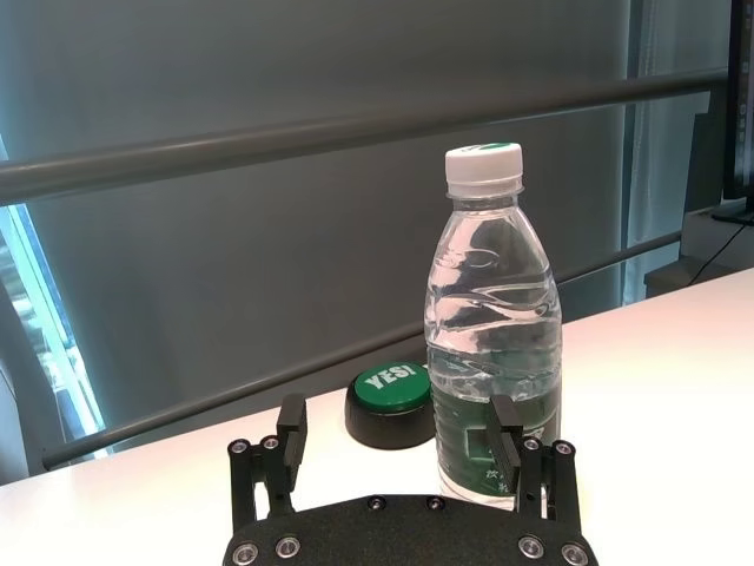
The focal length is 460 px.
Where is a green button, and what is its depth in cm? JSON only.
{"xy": [394, 388], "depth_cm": 37.1}
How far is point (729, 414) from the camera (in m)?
0.347
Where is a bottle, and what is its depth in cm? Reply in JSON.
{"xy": [493, 321], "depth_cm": 18.9}
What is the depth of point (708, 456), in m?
0.312
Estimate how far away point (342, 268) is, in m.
0.961
